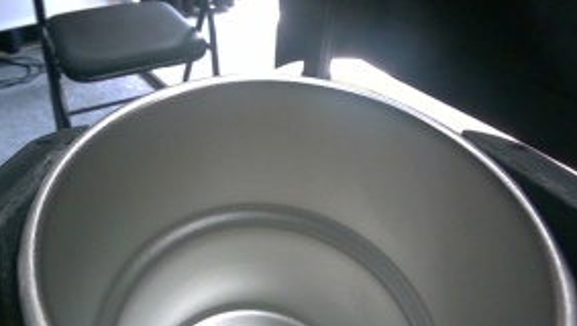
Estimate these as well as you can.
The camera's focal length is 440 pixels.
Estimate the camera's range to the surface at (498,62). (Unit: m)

1.34

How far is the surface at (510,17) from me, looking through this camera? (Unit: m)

1.27

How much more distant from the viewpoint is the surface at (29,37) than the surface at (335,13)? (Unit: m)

0.31

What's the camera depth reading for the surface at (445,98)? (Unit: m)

1.51

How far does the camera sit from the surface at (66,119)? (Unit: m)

1.02

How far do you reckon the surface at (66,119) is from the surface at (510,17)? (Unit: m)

1.21

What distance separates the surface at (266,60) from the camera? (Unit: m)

1.99

